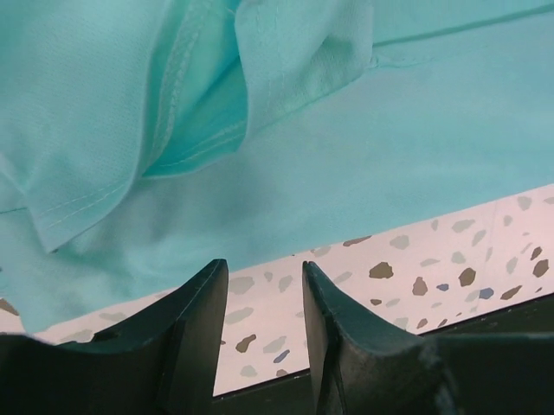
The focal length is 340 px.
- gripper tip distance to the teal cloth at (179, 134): 7.0 cm
